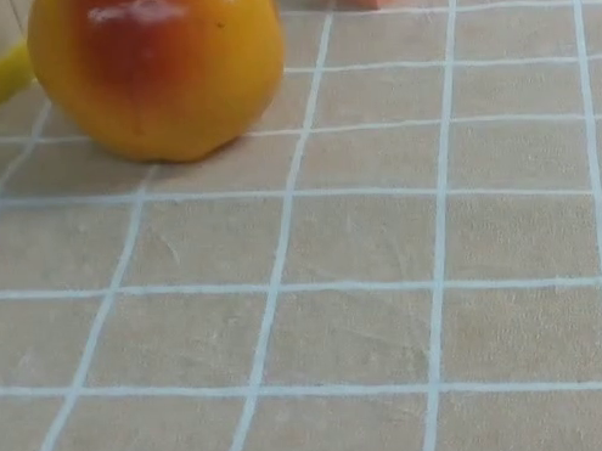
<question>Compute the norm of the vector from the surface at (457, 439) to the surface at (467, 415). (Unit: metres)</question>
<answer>0.008 m</answer>
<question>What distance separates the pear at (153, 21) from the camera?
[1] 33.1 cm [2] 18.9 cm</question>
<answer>1</answer>
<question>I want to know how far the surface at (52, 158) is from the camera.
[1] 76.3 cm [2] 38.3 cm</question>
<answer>2</answer>
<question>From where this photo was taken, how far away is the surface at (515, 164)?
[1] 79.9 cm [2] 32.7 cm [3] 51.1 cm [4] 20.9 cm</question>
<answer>2</answer>
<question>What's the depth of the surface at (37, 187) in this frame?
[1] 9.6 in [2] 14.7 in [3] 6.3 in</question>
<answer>2</answer>
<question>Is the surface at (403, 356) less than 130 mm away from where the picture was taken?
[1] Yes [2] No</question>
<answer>2</answer>
